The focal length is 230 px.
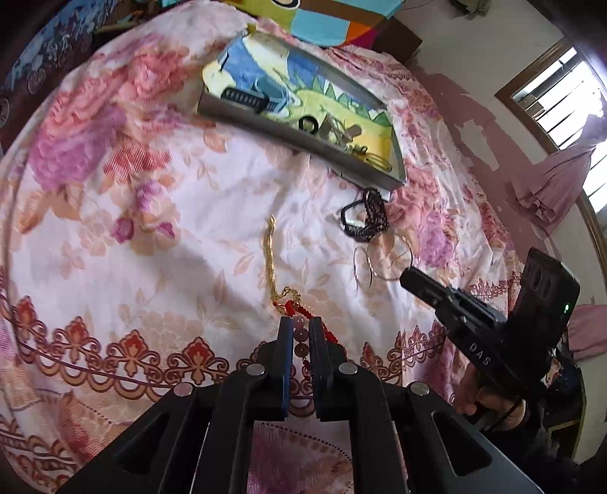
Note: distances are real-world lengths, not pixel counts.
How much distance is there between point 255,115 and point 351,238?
192mm

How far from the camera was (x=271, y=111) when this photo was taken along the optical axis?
242 mm

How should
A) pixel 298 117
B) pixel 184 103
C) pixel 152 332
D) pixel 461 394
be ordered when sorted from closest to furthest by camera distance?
pixel 152 332
pixel 461 394
pixel 184 103
pixel 298 117

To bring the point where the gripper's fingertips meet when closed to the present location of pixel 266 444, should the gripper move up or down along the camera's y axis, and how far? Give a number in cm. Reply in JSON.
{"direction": "down", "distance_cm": 8.3}

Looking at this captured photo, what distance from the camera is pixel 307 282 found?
21.2 centimetres

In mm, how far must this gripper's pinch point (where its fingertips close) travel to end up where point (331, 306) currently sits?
69

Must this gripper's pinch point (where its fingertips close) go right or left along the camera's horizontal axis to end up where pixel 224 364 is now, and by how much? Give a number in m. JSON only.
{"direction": "left", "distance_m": 0.053}

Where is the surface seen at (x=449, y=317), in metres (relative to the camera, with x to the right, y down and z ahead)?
(0.116, 0.040, 0.151)

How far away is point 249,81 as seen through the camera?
0.264 metres

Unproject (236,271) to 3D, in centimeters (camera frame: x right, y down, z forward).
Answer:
(-5.3, 0.5, 19.0)

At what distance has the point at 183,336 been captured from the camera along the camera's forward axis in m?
0.145

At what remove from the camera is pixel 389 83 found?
0.927 metres

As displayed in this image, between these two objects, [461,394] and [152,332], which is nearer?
[152,332]

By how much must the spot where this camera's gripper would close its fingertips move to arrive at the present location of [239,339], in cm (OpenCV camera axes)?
(-4.2, 1.8, 2.5)

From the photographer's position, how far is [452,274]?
37.7cm

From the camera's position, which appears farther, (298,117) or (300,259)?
(298,117)

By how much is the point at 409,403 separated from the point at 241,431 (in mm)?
53

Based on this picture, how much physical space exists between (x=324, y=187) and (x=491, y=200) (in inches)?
44.67

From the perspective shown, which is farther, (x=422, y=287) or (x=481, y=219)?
(x=481, y=219)

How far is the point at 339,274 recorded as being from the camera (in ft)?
0.730

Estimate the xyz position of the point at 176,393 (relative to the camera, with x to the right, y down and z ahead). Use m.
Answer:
(-0.042, 0.044, 0.063)

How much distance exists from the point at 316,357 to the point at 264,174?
0.218 m

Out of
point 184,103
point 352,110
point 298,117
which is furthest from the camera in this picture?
point 352,110

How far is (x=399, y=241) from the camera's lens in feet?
1.052

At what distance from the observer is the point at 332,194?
0.303 metres

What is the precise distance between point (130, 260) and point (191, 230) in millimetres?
56

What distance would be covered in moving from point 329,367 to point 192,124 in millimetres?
268
